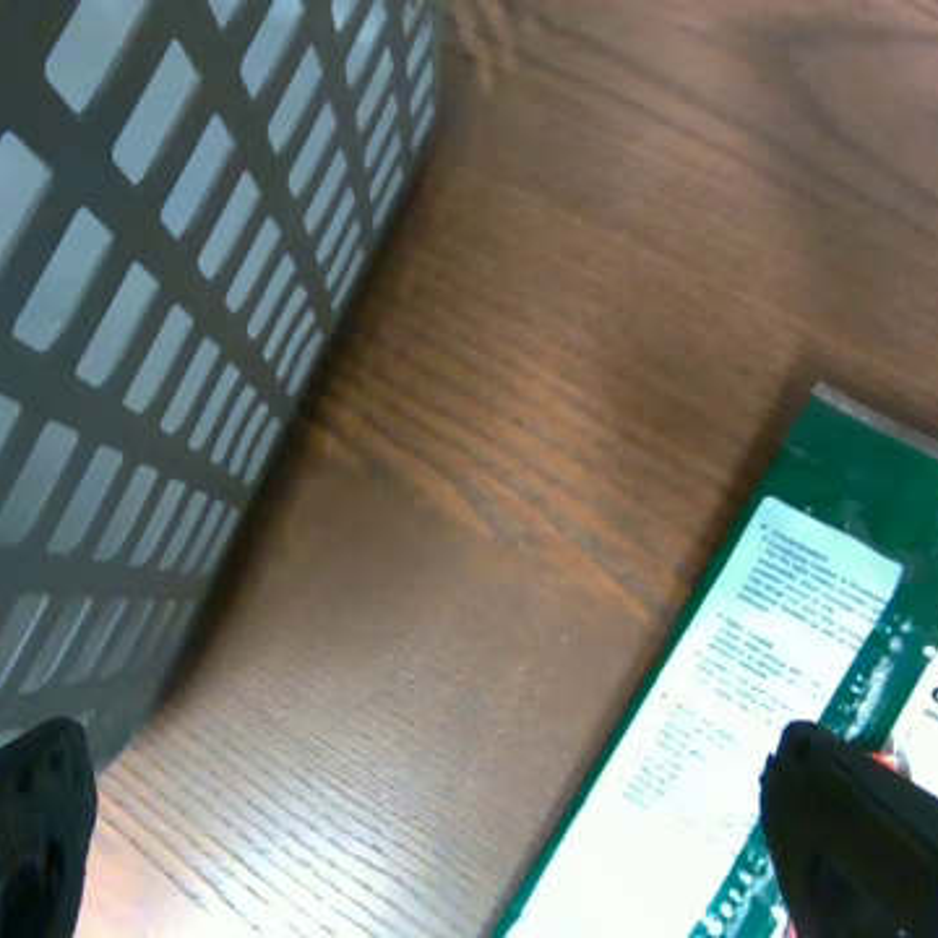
> I need to point straight at the grey basket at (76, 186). How much left/right, how much up/down in millimetres? Roughly is fine. Don't use digits.
Left: sixty-two millimetres; up: fifty-one millimetres.
> What is the depth gap between the gripper fingertips and the grey basket, along the approach direction only in millimetres? Roughly is fine. Don't use digits.
Ninety-one millimetres.
